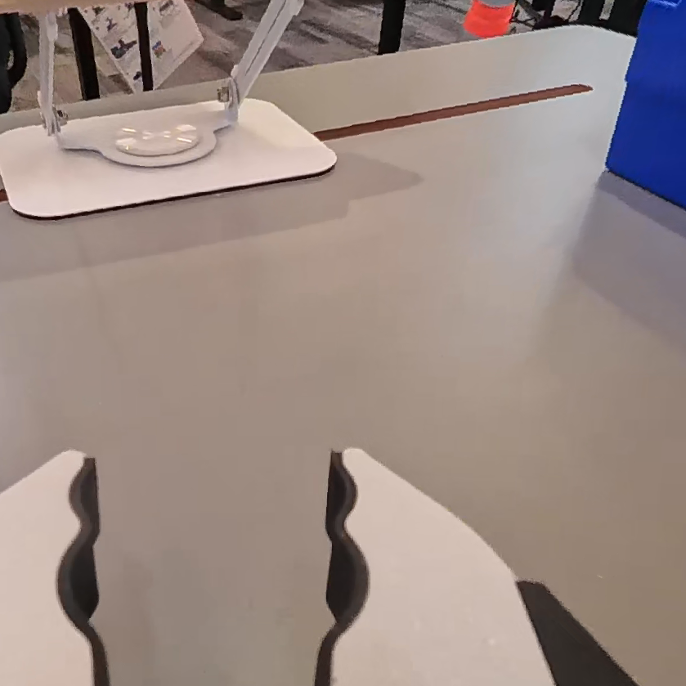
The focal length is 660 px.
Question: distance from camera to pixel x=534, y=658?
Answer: Maybe 79 mm.

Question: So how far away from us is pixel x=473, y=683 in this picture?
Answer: Depth: 73 mm.

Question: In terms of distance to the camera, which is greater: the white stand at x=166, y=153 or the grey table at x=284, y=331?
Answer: The farther one is the white stand.

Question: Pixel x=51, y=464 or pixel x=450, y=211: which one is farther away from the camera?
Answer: Looks like pixel x=450, y=211.

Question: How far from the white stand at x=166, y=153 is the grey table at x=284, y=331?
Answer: roughly 220 mm

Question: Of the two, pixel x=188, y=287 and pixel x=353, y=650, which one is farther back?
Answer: Looks like pixel x=188, y=287.

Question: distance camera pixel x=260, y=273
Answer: About 378 mm from the camera.

